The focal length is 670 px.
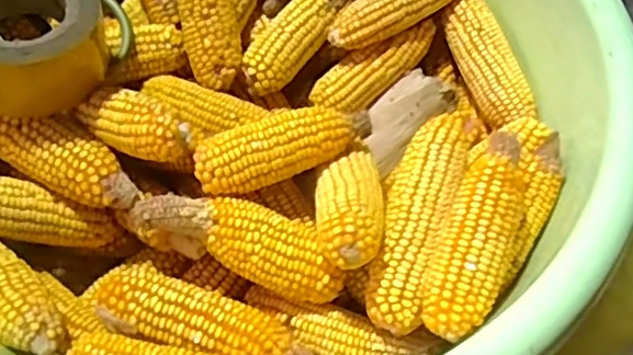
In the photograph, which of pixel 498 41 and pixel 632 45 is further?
pixel 498 41

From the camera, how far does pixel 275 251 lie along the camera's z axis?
454mm

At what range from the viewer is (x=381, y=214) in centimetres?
45.8

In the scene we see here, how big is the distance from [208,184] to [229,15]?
0.520ft

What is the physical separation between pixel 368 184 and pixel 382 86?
0.477ft

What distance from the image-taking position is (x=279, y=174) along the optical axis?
1.563ft

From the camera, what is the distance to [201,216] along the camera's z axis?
18.23 inches

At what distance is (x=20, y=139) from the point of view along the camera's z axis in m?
0.476

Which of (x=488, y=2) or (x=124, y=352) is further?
(x=488, y=2)

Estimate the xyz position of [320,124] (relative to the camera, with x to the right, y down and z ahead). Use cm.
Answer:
(0.3, -3.8, 48.1)

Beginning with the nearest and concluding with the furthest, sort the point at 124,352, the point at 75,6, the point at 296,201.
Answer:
the point at 124,352 → the point at 75,6 → the point at 296,201

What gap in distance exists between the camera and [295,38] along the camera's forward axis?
55.6 centimetres

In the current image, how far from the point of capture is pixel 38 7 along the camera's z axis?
1.687 ft

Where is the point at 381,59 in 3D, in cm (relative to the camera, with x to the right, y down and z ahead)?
(5.6, -10.2, 57.6)

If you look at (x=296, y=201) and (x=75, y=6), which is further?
(x=296, y=201)

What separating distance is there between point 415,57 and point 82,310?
0.345 metres

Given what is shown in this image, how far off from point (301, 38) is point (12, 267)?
28.3cm

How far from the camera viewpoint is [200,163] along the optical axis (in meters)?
0.467

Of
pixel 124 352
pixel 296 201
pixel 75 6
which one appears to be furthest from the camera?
pixel 296 201

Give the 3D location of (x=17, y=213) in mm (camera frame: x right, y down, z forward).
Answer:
(-209, 25, 467)

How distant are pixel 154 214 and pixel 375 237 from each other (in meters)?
0.152

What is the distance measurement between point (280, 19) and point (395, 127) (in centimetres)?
13.5

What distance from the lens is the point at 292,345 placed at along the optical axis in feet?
1.503
